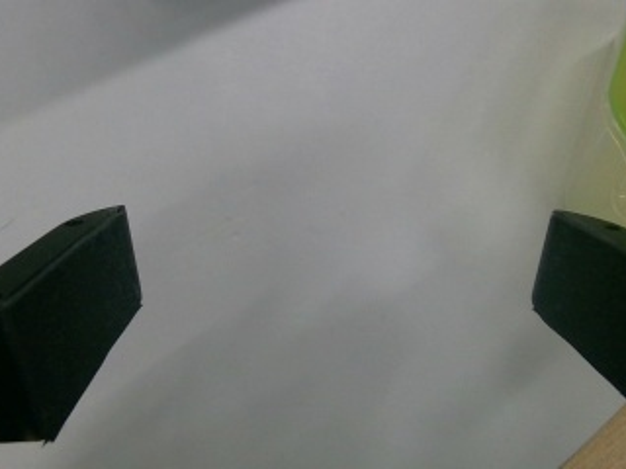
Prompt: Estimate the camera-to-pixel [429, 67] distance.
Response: 0.187 meters.

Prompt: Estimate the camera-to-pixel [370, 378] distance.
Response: 0.124 meters.

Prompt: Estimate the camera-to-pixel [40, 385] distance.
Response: 0.062 meters.

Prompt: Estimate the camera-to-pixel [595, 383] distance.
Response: 0.125 meters.

